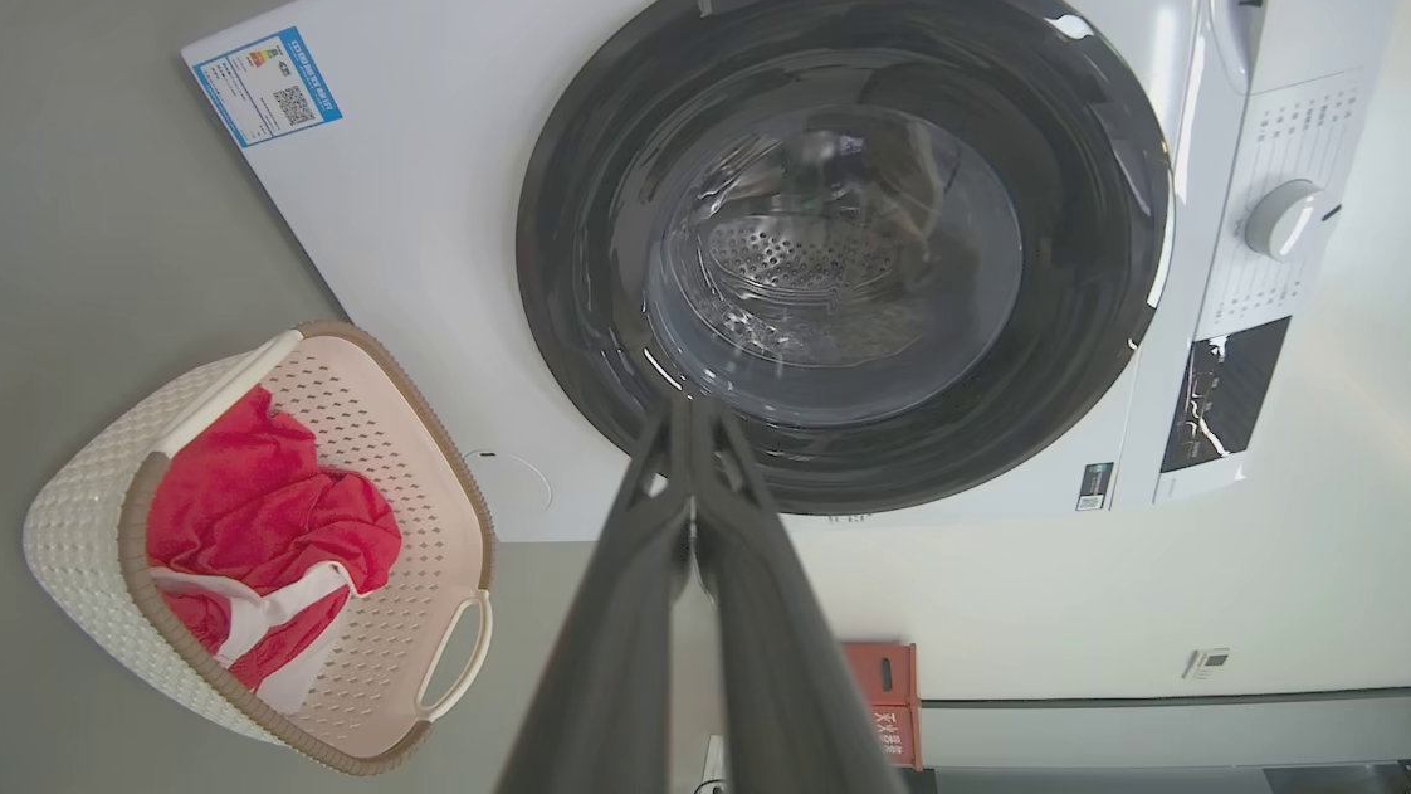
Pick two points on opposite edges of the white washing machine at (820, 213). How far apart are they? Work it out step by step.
Real size ≈ 90.9 cm
Endpoints: (283, 213), (1338, 213)
Size in the image = 1338 − 283 = 1055 px
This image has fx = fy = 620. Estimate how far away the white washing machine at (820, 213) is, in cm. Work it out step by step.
Depth = focal length × real size / size in the image = 620 × 90.9 / 1055 = 53.4 cm
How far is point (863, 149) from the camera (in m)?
0.479
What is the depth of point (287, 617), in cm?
44.7
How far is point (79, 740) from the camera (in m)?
0.381
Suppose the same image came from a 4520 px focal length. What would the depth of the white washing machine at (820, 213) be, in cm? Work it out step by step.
Depth = focal length × real size / size in the image = 4520 × 90.9 / 1055 = 389.4 cm
